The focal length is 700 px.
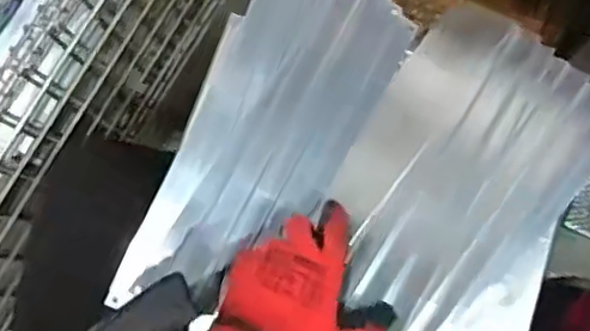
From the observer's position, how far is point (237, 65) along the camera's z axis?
59.2cm

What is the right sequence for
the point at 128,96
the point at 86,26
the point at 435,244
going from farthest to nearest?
the point at 128,96 > the point at 86,26 > the point at 435,244

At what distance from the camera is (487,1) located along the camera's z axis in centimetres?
106.7

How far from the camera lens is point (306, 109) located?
0.585 meters

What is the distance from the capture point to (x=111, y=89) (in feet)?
2.774

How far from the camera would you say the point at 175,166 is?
0.577 m

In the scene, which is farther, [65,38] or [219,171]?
[65,38]

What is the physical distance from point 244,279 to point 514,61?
288 millimetres

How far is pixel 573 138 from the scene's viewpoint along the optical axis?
57.7cm

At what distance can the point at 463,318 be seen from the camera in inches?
21.82

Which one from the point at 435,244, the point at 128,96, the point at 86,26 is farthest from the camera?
the point at 128,96

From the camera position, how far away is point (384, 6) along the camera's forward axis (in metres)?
0.603

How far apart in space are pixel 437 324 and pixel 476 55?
223mm

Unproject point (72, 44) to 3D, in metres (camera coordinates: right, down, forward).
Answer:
(-0.231, -0.126, 0.726)

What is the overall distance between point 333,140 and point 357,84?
0.177 feet

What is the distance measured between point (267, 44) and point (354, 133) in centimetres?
10.6

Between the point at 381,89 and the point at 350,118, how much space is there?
1.52 inches

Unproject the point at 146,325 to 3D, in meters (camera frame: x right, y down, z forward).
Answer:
(-0.091, 0.099, 0.442)

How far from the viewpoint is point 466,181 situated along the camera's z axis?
0.562 m

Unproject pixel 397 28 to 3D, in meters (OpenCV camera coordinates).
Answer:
(0.090, -0.121, 0.606)

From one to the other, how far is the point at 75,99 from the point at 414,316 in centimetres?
45.6

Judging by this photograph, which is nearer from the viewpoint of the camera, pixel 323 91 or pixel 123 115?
pixel 323 91

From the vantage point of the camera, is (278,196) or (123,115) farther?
(123,115)
